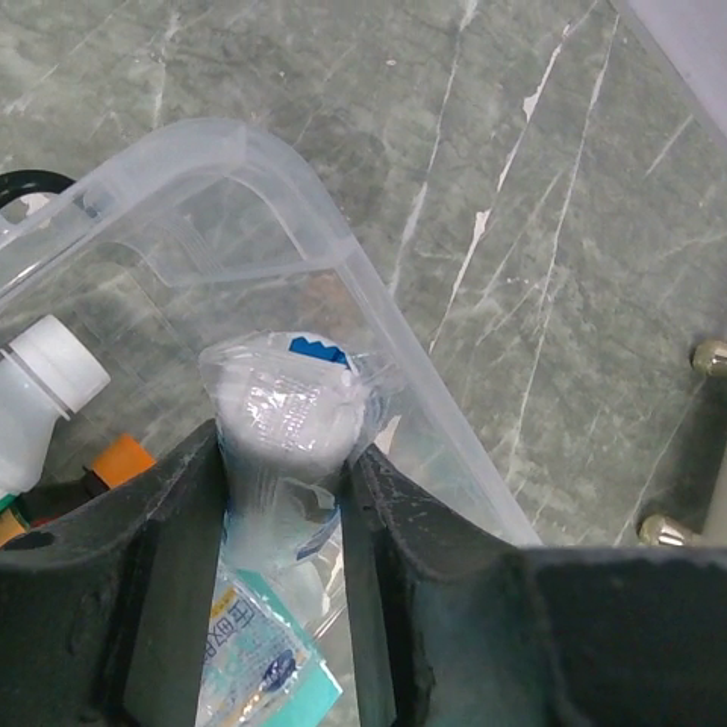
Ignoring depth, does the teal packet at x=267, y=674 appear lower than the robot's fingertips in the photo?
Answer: yes
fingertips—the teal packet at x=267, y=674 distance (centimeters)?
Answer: 11.2
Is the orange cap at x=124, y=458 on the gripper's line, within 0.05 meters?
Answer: no
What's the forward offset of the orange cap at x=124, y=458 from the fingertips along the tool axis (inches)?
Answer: 0.7
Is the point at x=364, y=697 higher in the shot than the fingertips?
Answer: no
